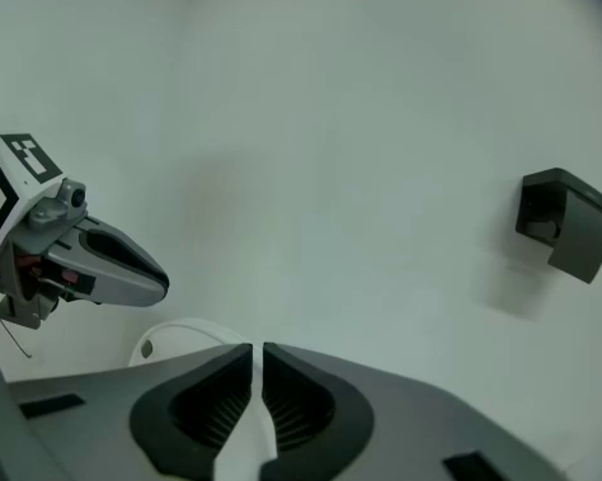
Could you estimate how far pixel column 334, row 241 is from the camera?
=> Approx. 12.8 in
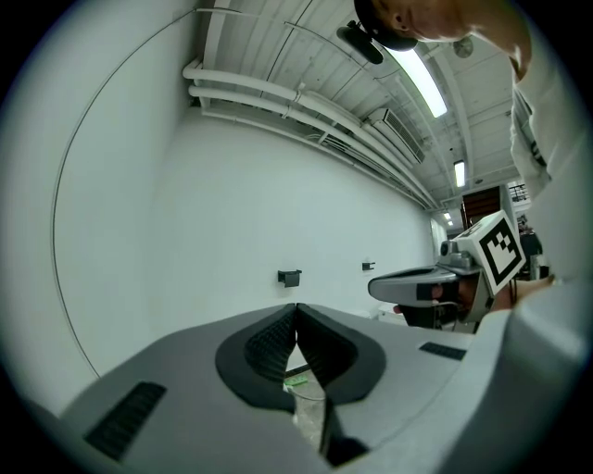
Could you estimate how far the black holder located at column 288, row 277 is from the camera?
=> Approx. 42.8 in
